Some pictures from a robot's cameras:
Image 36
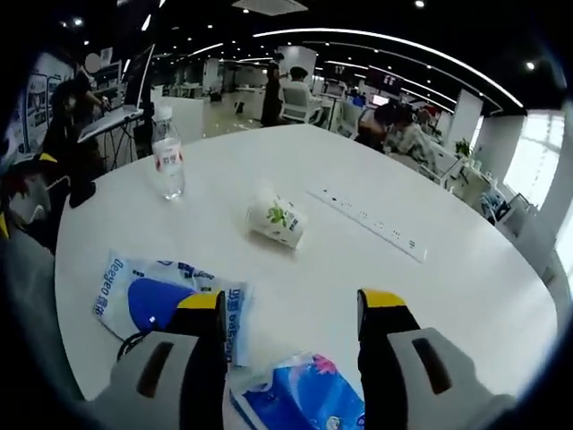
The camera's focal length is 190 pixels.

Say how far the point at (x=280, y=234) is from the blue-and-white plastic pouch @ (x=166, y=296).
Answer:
About 17.6 cm, straight-line.
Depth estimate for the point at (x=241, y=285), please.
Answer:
About 20.7 cm.
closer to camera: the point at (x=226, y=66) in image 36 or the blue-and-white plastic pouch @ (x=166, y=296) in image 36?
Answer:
Should be the blue-and-white plastic pouch @ (x=166, y=296) in image 36.
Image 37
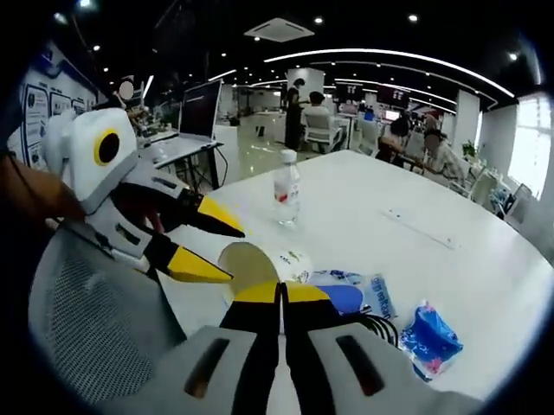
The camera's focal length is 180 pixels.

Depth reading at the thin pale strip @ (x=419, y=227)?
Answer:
Somewhere near 43.4 cm.
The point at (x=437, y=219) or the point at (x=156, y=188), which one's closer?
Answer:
Going with the point at (x=156, y=188).
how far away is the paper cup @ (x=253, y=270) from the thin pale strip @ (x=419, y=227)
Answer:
Around 53.2 cm, point to point.
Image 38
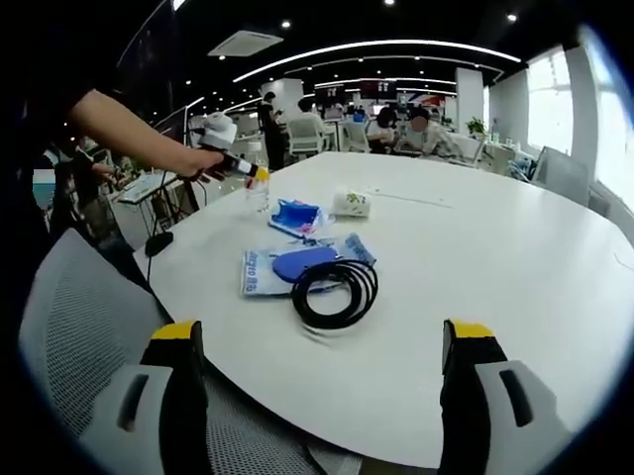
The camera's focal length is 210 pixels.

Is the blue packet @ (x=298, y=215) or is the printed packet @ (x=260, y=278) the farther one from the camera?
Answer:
The blue packet, I'd say.
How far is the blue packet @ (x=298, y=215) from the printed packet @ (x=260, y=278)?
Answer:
It's about 19.4 cm.
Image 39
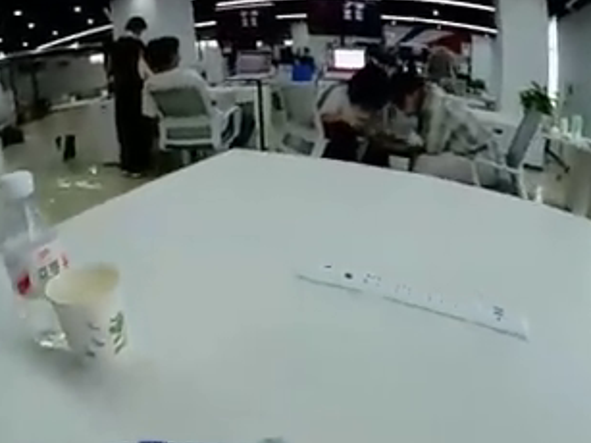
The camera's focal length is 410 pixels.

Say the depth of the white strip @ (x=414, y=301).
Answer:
The camera is 46.5 cm from the white strip @ (x=414, y=301).
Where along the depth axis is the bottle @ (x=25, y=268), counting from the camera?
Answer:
30.5 cm or so.
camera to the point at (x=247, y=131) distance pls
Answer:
Estimated at 353.7 cm.
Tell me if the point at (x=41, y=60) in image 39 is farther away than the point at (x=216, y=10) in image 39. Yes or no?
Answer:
yes
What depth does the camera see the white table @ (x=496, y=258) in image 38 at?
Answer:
Roughly 30.5 cm from the viewpoint.
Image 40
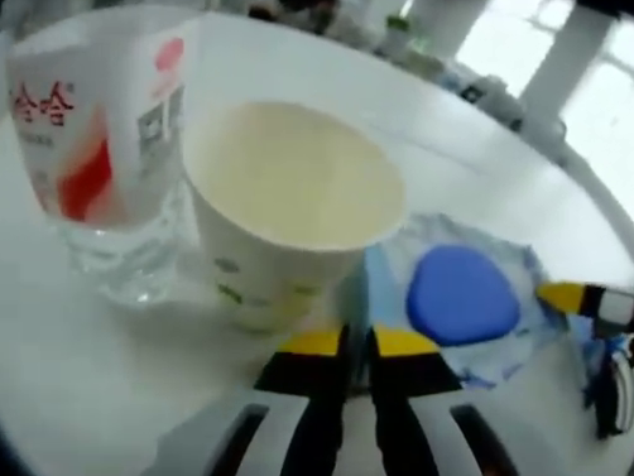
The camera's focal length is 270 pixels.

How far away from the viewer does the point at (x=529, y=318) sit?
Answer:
Maybe 16.2 cm.
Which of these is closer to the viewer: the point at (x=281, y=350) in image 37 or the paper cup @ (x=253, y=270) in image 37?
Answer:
Should be the paper cup @ (x=253, y=270) in image 37.
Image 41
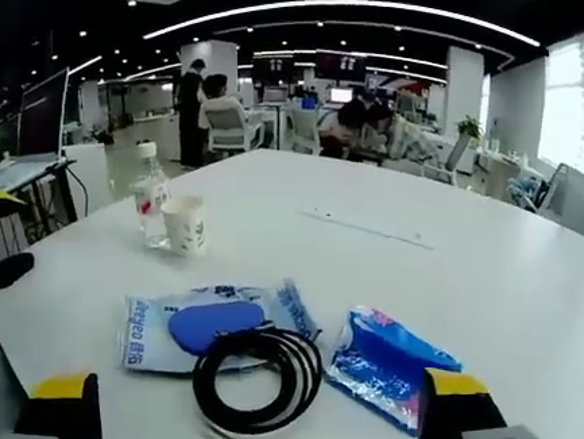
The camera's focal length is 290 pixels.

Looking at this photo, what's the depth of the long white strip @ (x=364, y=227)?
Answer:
About 57.6 cm.
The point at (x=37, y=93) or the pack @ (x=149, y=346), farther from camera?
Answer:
Farther: the point at (x=37, y=93)
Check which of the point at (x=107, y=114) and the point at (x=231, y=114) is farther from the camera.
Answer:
The point at (x=107, y=114) sits farther back.
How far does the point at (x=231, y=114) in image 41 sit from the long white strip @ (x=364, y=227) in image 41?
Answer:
It's about 254.7 cm.
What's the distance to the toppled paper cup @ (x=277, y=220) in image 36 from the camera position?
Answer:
It's 25.7 cm away.
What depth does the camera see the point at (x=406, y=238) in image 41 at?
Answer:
Roughly 54.5 cm from the viewpoint.
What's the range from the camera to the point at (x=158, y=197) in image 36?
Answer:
About 32.6 cm from the camera.
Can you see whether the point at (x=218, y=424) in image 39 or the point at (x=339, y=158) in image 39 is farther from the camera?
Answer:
The point at (x=339, y=158) in image 39, it's more distant.
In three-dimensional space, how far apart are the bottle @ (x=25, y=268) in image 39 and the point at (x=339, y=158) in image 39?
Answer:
Looks like 229.6 cm.
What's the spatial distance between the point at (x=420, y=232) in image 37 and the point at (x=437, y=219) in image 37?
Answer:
I'd say 15.9 cm.
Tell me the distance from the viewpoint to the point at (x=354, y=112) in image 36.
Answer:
Depth: 217.4 cm.
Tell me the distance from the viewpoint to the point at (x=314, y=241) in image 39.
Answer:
Its depth is about 59.9 cm.
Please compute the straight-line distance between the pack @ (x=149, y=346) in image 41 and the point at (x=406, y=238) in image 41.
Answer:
They're about 49.2 cm apart.
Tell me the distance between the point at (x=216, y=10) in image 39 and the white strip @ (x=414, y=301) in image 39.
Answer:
The distance is about 371.7 cm.
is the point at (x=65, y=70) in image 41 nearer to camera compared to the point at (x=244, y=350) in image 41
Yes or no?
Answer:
no
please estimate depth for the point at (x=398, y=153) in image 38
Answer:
Depth: 226.3 cm.
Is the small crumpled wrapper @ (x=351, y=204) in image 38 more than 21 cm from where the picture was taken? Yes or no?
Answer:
yes
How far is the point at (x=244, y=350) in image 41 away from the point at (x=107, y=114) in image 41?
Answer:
597.7 cm
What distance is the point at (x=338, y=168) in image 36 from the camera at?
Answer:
Estimated at 56.2 cm.
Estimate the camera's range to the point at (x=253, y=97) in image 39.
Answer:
The camera is 370.8 cm from the point at (x=253, y=97) in image 39.
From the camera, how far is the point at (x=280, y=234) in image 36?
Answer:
I'd estimate 26.2 cm.
